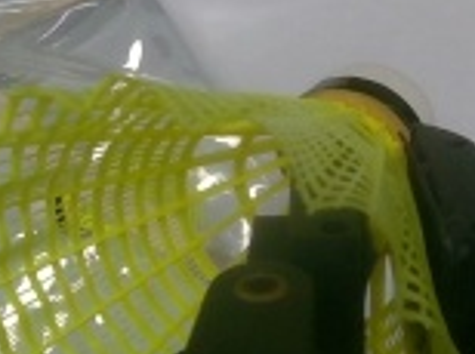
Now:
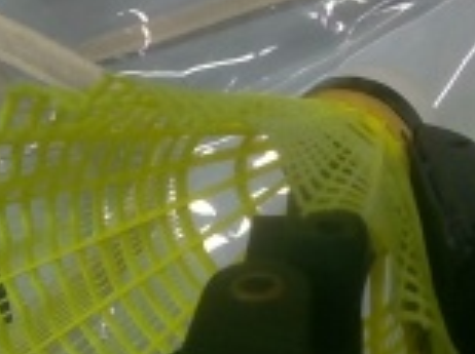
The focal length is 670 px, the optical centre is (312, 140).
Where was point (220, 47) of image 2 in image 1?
out of view
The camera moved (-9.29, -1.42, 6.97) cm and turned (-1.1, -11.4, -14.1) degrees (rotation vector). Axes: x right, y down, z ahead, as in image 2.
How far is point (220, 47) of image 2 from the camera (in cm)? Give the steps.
In image 1: out of view, so can't triangulate
Estimated depth ~ 28.3 cm
